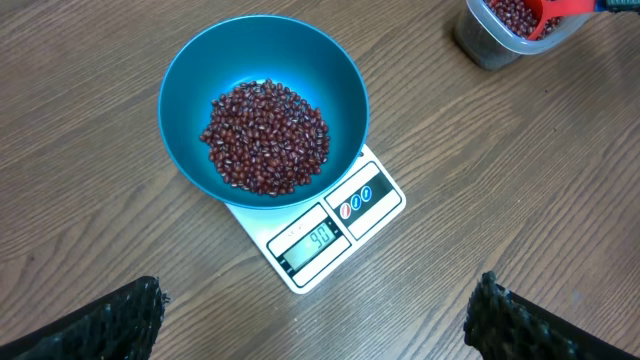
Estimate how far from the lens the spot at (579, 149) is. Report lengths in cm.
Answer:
40.7
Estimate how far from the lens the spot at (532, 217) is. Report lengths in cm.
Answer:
37.8
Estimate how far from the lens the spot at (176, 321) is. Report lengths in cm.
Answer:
30.7
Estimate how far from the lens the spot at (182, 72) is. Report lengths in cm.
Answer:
26.7
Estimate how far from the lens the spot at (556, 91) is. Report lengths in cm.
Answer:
42.2
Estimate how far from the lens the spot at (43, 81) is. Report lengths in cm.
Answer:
34.5
